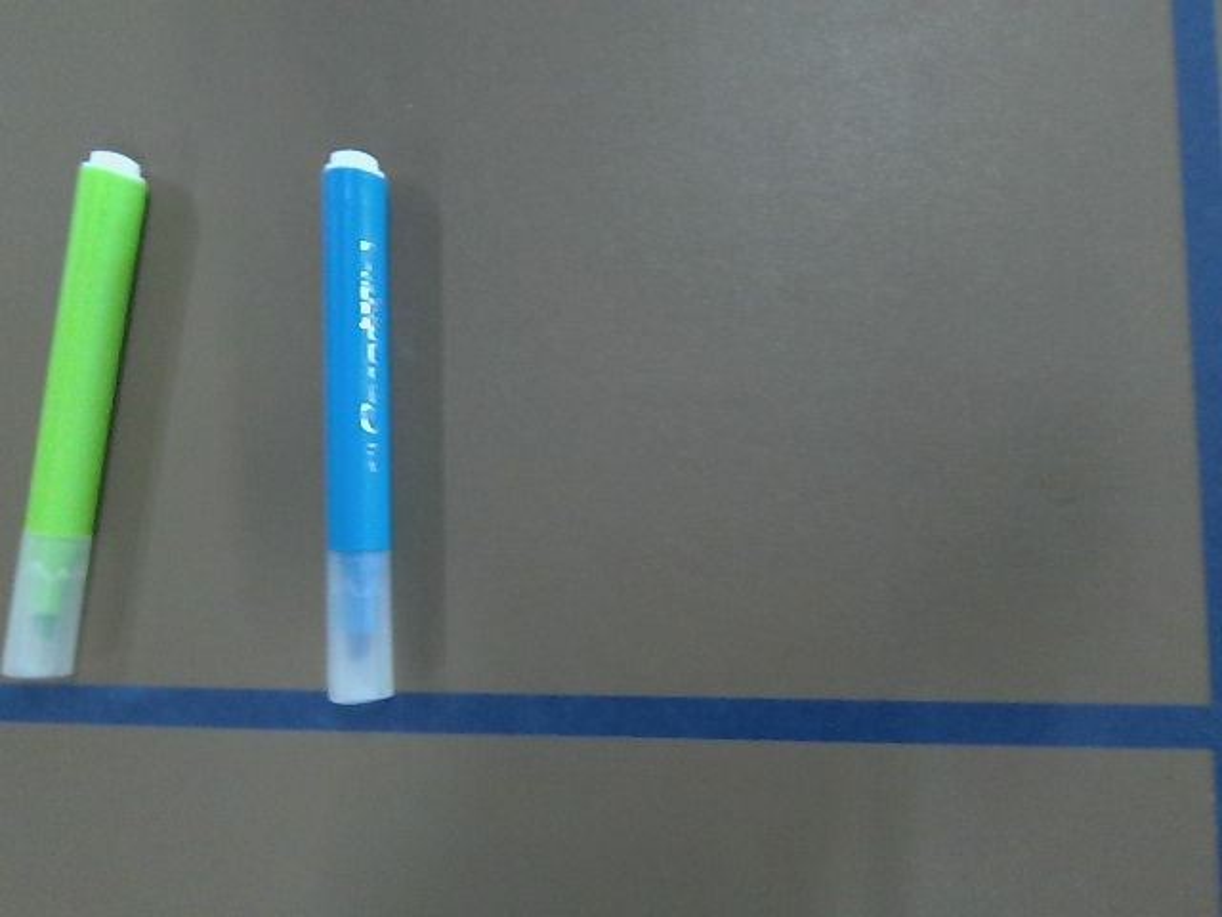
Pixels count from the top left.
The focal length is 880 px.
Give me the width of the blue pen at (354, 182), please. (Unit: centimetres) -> About 1.4 centimetres.
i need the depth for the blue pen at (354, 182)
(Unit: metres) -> About 0.213 metres.
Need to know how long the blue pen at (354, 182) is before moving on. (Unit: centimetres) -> About 13.3 centimetres.
